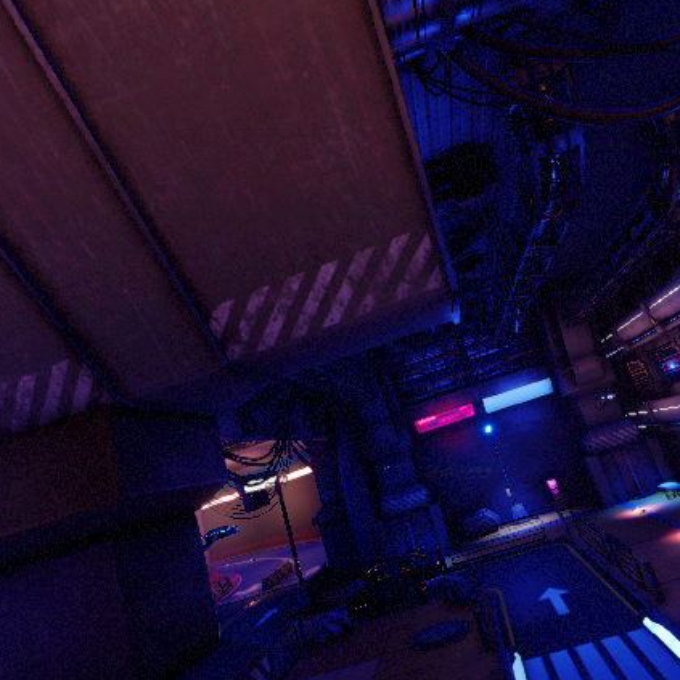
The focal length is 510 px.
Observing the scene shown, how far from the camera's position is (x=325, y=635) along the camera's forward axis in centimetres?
2074

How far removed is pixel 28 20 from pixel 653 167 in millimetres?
15629

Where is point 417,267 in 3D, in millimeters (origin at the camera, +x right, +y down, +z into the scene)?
(890, -824, 5743)

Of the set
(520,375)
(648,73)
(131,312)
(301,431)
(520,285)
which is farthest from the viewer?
(520,375)

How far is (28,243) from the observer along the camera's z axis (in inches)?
216

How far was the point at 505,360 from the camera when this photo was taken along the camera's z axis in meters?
33.2

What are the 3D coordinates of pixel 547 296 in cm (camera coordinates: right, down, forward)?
(1239, -260, 2968)

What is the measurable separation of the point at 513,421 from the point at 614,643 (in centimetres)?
2102

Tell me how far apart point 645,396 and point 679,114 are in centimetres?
2126

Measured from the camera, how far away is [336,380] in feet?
71.8

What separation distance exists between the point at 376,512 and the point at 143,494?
28.1 meters

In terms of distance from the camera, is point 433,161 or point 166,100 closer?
point 166,100

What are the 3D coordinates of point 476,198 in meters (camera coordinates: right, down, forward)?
(3.59, -3.70, 13.07)

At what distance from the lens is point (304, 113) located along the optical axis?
4.87 meters

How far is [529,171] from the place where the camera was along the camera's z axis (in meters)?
15.1

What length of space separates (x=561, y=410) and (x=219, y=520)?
60.2 m

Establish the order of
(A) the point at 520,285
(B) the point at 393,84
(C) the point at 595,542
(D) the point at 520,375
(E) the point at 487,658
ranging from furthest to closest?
(D) the point at 520,375, (C) the point at 595,542, (A) the point at 520,285, (E) the point at 487,658, (B) the point at 393,84

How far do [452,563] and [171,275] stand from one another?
82.1 ft

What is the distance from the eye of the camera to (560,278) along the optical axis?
94.3ft

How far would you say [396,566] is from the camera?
77.4 feet

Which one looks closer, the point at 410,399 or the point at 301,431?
the point at 301,431

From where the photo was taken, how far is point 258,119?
490 cm

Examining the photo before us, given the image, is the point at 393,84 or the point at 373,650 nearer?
the point at 393,84
